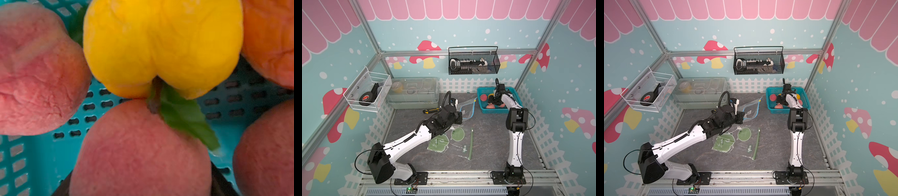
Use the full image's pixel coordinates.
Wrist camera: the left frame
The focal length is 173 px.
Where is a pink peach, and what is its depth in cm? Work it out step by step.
Pixel: (138, 143)
Opposite edges: (73, 169), (210, 169)
Apparent size = 210 − 73 = 137 px
True size ≈ 5.9 cm
Distance = focal length × true size / apparent size = 173 × 5.9 / 137 = 7.5 cm
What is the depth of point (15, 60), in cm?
7.8
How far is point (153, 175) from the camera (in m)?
0.064
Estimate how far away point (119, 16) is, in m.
0.064
